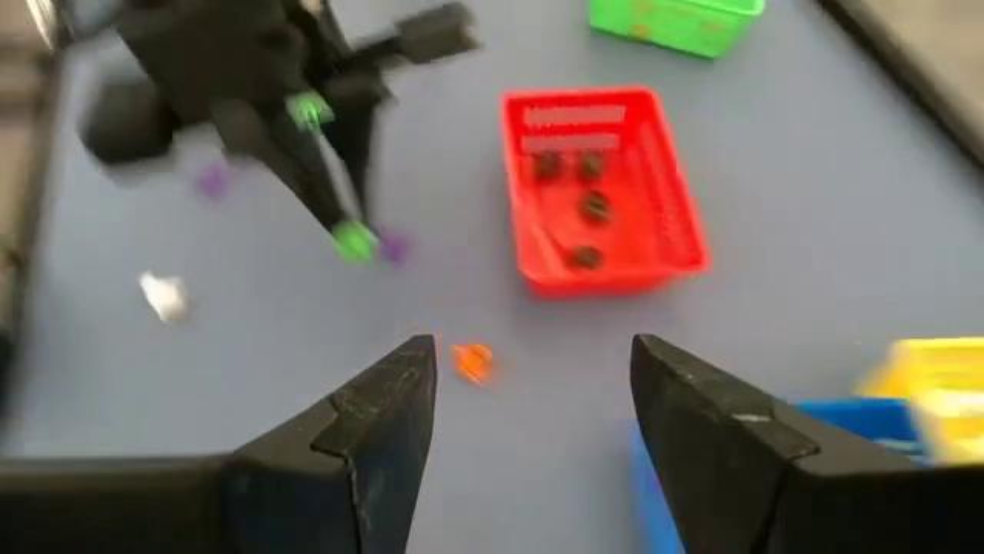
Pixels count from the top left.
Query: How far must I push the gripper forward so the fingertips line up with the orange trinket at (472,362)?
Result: About 7.3 in along the axis.
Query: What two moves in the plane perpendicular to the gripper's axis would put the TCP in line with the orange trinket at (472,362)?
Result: Shift 0.8 in left and 4.3 in down.
